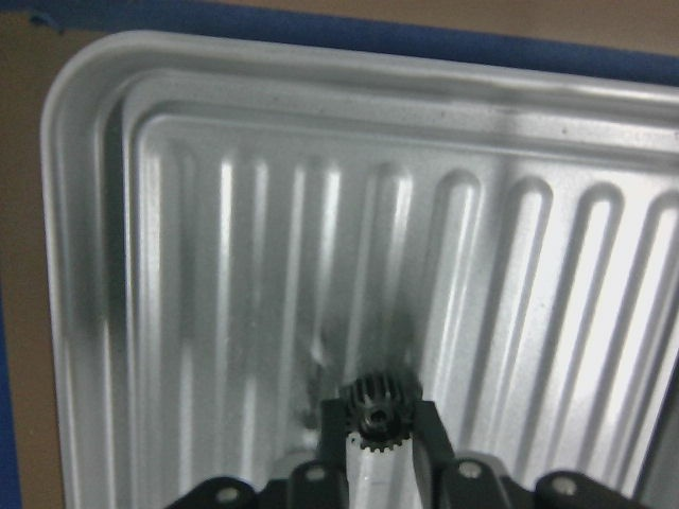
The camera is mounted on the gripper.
Tell me the distance from the viewpoint to pixel (x=116, y=245). (in millimetres) Just the number.

143

What's the depth of pixel (x=17, y=441) in this frame in millimetres? Just the number.

165

Give the depth of pixel (x=288, y=223) relative to the camera. (in millimetres) Just the number.

142

What's the camera's distance to pixel (x=613, y=46) in millimetres? Just the number.

129

Judging from the image, how far is pixel (x=291, y=300) from pixel (x=613, y=46) in millimetres? Just the number.

112

Give me the range from the camera to pixel (x=94, y=311). (in millimetres) Just the number.

148

